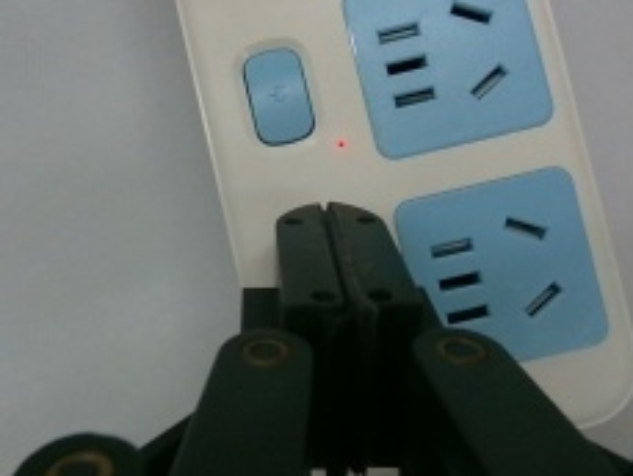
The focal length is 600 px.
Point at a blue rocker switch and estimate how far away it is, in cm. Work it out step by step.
Position in the image: (277, 98)
Endpoints: (268, 52), (289, 143)
Size in the image = √((289 - 268)² + (143 - 52)²) = 93 px
True size ≈ 1.8 cm
Distance from the camera = focal length · true size / size in the image = 600 · 1.8 / 93 = 11.6 cm
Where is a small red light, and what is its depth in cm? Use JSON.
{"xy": [341, 142], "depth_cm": 11.5}
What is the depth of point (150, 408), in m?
0.143
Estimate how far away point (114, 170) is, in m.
0.146
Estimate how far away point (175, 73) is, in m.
0.146
